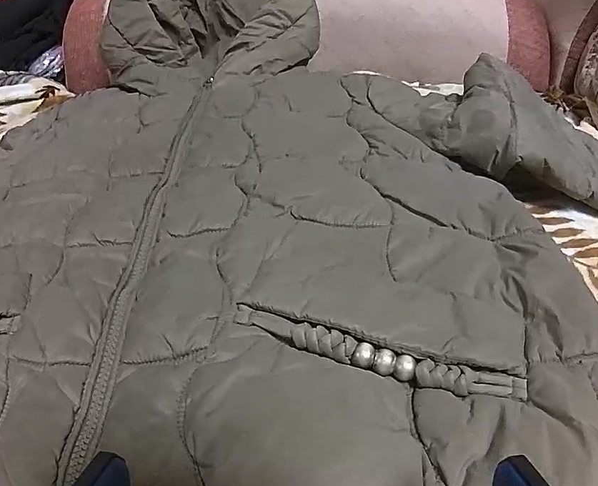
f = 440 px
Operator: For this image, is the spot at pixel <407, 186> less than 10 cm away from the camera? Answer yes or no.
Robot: no
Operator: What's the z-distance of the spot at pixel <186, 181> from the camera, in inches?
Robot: Estimated at 12 in.
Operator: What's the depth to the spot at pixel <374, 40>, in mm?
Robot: About 617 mm.
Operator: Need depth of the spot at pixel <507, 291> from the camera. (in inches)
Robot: The camera is 9 in from the spot at pixel <507, 291>.
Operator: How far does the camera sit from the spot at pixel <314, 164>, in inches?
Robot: Estimated at 13 in.
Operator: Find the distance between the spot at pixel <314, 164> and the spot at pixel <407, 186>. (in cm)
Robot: approx 7 cm
